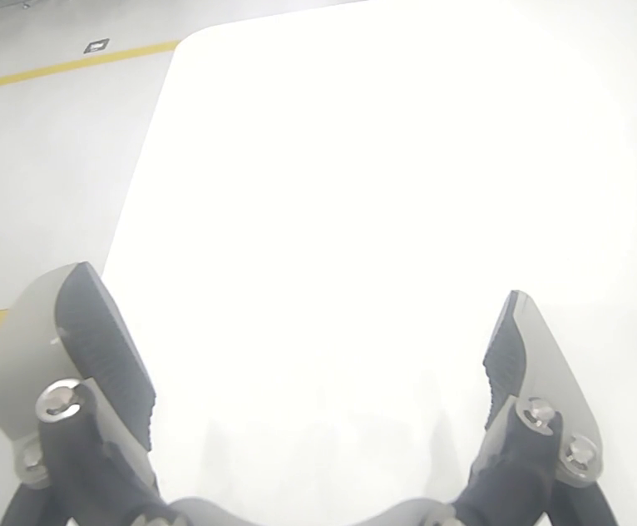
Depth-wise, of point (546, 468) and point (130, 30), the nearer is point (546, 468).
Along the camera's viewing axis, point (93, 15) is one hundred inches out.
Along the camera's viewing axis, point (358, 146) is thirteen inches out.
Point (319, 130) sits fourteen inches from the camera.
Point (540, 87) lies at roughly fourteen inches from the camera.
